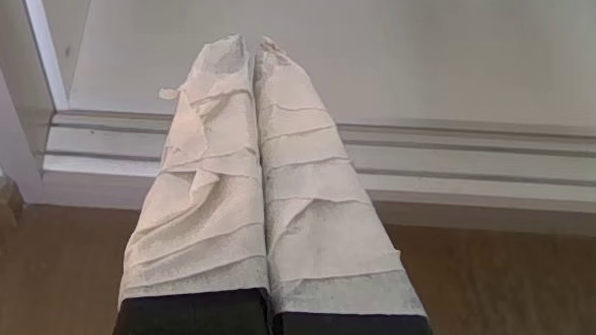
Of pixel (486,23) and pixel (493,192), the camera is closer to pixel (493,192).
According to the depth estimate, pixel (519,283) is nine hundred twenty-four millimetres from the camera.
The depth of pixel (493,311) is eight hundred ninety-nine millimetres.
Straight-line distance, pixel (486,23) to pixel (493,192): two hundred eighty-five millimetres.
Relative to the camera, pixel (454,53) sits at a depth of one thousand seven millimetres.
